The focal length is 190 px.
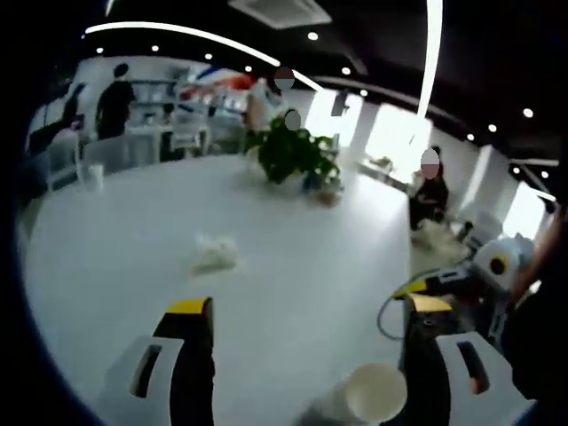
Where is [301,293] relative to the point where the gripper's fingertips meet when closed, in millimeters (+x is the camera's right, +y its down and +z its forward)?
(-4, 97, 228)

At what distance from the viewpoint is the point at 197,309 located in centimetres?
8.3

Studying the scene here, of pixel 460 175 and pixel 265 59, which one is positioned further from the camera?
pixel 460 175

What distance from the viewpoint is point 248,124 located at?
1.309 m

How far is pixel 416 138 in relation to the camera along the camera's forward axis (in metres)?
4.175

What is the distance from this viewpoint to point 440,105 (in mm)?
2952

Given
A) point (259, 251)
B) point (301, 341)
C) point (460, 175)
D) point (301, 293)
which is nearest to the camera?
point (301, 341)

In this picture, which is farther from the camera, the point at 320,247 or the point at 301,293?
the point at 320,247

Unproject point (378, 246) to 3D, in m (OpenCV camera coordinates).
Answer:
(0.252, 0.094, 0.605)

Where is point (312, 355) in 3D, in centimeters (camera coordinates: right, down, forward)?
(1.3, 21.2, 23.8)

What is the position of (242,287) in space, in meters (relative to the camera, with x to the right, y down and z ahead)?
(-0.116, 0.128, 0.324)

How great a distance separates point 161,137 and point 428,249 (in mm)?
4410

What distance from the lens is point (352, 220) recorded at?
738 millimetres

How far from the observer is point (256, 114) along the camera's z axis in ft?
4.184

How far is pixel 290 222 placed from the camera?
59.1 centimetres

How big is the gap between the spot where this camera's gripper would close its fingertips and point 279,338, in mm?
192

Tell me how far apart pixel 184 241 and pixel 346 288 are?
15.19 inches

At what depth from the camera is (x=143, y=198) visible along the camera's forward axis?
0.452 metres

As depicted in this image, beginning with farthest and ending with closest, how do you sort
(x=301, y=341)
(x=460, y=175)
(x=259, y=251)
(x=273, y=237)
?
(x=460, y=175) > (x=273, y=237) > (x=259, y=251) > (x=301, y=341)

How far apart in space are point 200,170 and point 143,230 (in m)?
0.522

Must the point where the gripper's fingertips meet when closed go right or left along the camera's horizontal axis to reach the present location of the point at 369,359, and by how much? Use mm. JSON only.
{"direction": "right", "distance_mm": 113}

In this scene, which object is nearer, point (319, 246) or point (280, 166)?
point (319, 246)

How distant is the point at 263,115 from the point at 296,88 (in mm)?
5108

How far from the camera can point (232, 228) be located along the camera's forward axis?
1.565 ft

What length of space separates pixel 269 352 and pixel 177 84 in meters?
5.244

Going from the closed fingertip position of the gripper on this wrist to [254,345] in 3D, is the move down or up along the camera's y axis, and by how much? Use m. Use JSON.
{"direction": "down", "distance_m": 0.139}

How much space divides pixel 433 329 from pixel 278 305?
29.2 cm
